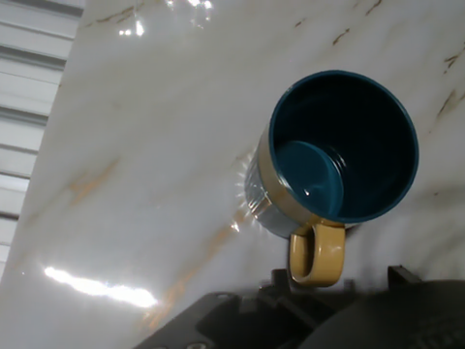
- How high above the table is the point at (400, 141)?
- Measured up from the table, the point at (400, 141) is at 3.6in.
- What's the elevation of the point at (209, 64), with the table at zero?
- Relative to the table, the height of the point at (209, 64) is 0.0in.
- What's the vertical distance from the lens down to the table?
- The lens's height over the table is 12.1in.
